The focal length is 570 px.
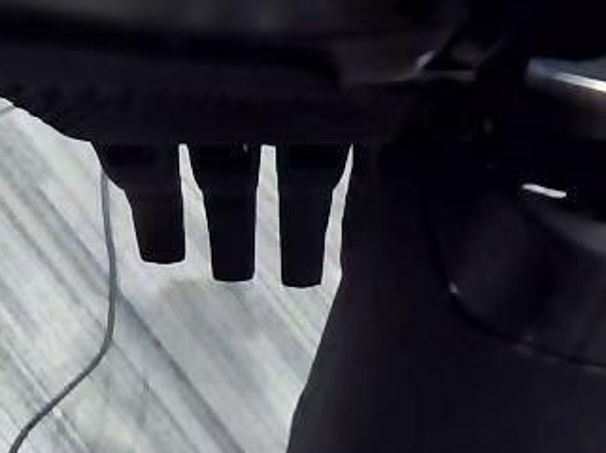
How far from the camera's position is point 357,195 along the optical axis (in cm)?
7.9

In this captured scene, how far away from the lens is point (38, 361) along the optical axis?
1.980 feet

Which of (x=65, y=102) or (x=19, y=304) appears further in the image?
(x=19, y=304)

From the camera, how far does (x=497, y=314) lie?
0.06m

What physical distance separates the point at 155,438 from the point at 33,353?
159 mm

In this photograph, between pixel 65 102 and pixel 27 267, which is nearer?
pixel 65 102

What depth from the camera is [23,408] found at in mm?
581

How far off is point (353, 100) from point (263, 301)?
2.069 ft

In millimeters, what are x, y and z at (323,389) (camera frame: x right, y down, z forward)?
(3, 25, 85)

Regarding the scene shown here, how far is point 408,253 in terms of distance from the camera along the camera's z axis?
0.07 meters

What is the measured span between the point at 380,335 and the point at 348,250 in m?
0.01

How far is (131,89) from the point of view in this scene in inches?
2.52

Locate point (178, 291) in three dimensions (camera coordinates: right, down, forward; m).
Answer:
(-0.146, 0.077, 0.667)

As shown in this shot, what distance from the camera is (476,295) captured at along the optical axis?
6.3 centimetres

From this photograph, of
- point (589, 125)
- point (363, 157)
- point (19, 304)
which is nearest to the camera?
point (589, 125)

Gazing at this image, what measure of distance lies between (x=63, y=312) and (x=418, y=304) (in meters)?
0.63

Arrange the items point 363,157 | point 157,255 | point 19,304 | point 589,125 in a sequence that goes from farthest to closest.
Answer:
point 19,304 → point 157,255 → point 363,157 → point 589,125

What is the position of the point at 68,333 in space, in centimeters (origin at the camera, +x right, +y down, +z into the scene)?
(-25.6, 11.8, 62.2)

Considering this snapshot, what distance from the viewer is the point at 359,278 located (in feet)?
0.26

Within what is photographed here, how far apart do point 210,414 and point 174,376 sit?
0.06m

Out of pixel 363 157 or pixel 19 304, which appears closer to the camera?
pixel 363 157

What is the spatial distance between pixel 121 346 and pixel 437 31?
0.63 m

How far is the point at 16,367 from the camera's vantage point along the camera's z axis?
596mm
